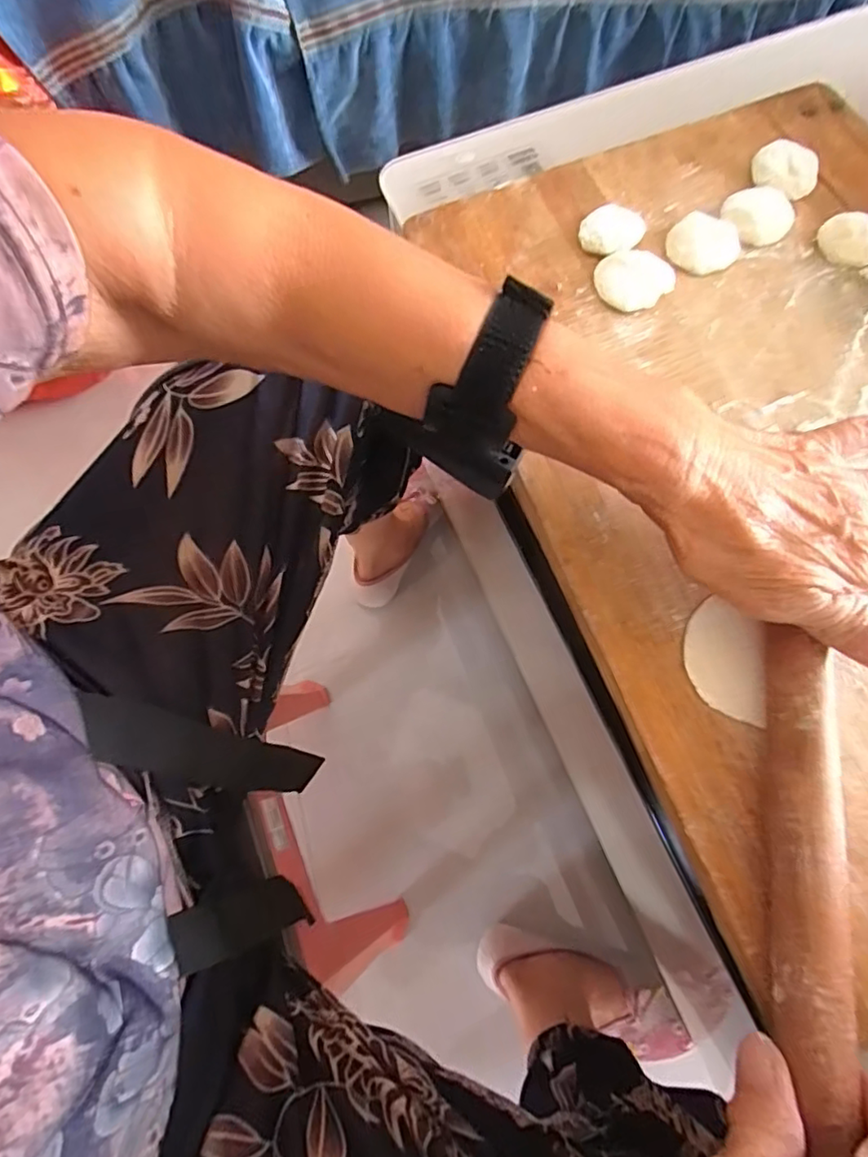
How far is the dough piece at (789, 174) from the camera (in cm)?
35.5
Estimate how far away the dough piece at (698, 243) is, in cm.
34.1
